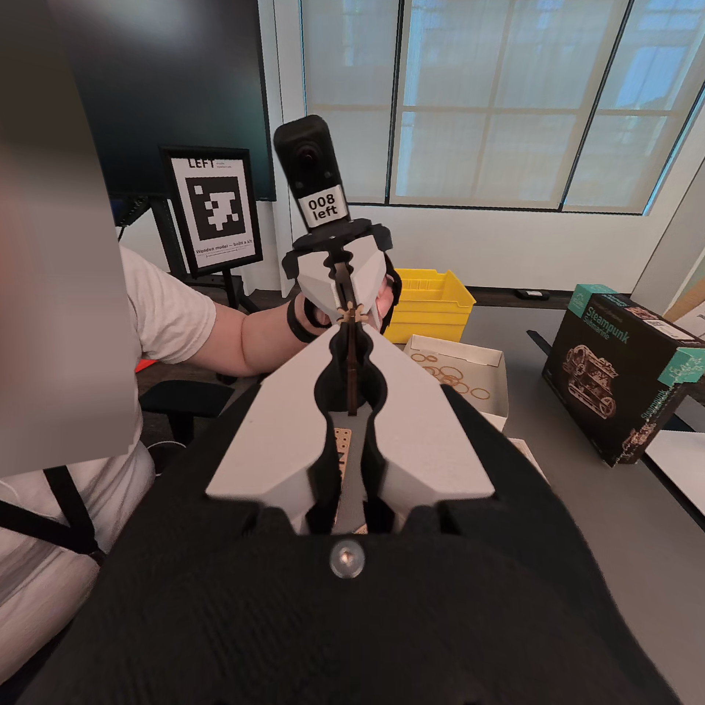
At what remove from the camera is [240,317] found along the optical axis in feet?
1.53

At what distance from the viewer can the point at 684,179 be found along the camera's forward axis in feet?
7.97

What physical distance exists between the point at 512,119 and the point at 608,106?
2.315 ft

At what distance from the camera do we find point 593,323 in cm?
40.9

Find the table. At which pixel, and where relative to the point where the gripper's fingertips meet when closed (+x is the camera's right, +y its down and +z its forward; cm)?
(530, 397), offset (29.5, 8.7, 33.3)

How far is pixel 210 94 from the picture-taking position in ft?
3.85

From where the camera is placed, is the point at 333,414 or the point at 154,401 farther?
the point at 154,401

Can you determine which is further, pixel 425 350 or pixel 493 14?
pixel 493 14

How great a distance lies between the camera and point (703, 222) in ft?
7.68

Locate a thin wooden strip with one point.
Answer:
(351,373)

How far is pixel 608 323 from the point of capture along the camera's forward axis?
0.38 meters

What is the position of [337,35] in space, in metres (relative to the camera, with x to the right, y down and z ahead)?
(-0.112, -2.334, 2.175)

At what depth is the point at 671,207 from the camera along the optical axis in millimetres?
2533

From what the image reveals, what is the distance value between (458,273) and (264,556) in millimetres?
3157

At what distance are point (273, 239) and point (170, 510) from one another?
2.93 m

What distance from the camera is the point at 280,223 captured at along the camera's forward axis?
8.514 ft

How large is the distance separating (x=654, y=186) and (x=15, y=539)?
12.996 feet

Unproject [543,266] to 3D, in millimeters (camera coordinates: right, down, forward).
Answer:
(1835, -828, 2834)

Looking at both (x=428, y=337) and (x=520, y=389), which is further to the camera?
(x=428, y=337)
